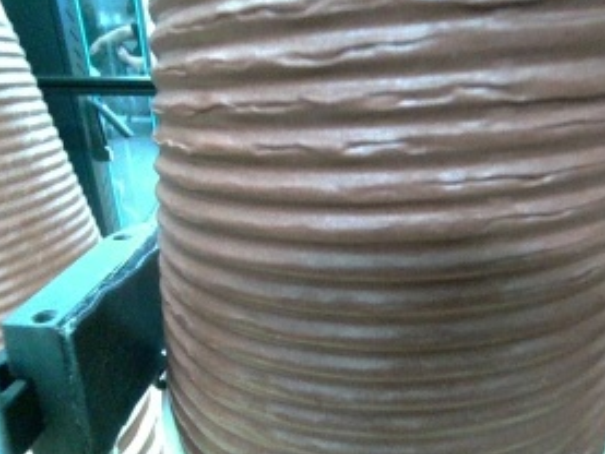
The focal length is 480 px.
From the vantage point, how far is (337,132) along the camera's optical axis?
4.4cm

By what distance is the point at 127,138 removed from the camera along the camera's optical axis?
5.600 feet

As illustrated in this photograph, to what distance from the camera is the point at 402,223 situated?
44 mm

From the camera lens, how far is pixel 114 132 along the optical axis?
5.191ft

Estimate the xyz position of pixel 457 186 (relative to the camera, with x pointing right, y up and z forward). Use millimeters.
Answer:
(15, 4, 43)

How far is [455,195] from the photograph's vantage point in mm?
43

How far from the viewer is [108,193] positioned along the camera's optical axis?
5.078 ft

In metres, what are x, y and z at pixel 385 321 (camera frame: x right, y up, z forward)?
(0.008, -0.010, 0.047)

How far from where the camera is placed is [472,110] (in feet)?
0.14

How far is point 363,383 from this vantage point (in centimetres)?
5.0

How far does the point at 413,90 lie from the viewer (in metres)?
0.04
